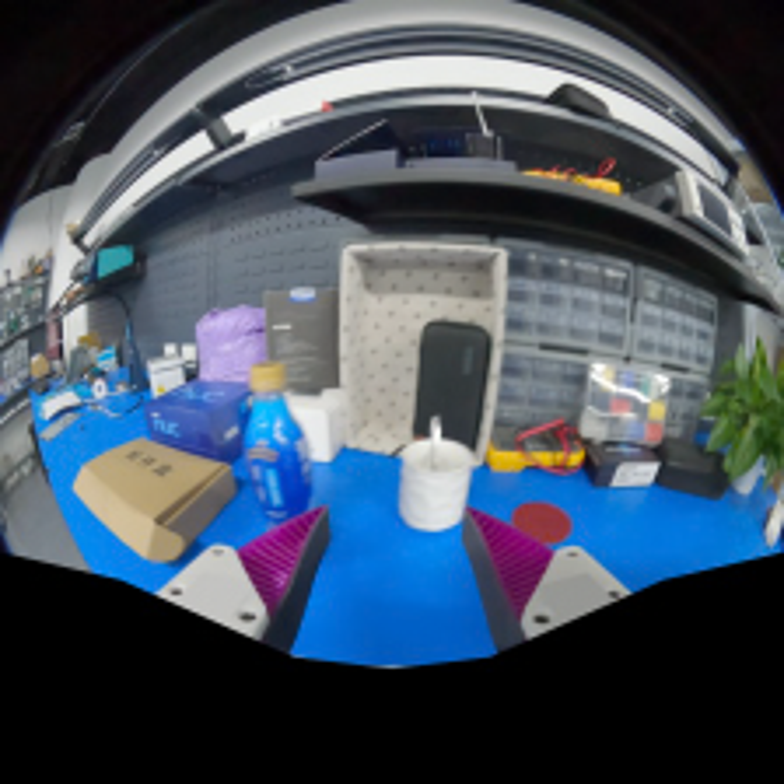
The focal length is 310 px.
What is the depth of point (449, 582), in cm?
26.7
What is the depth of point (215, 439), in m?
0.43
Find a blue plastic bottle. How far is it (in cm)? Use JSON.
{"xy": [274, 446], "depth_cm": 23.2}
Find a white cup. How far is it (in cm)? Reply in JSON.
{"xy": [435, 474], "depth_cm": 31.6}
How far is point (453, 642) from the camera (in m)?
0.19
